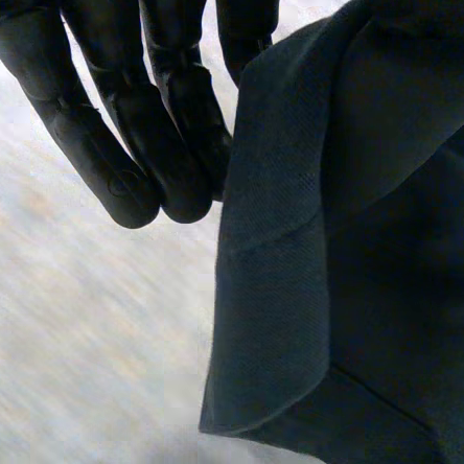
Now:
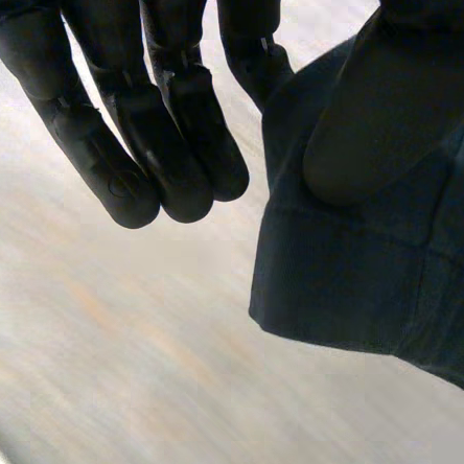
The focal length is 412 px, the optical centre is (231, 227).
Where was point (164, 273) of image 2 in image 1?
out of view
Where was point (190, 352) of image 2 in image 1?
out of view
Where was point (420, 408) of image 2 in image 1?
[197, 260]
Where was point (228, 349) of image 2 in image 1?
[21, 190]
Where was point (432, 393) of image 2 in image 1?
[209, 249]
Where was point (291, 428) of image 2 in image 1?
[76, 269]
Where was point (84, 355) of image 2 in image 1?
out of view
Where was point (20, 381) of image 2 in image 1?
out of view
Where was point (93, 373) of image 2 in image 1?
out of view
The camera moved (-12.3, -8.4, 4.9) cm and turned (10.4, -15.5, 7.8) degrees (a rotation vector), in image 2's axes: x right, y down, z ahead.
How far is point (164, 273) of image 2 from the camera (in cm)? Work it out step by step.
Same point in image 1: out of view, so can't triangulate
Depth by eye ~ 60.6 cm
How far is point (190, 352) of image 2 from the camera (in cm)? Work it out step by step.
Same point in image 1: out of view, so can't triangulate
Depth by eye ~ 58.1 cm
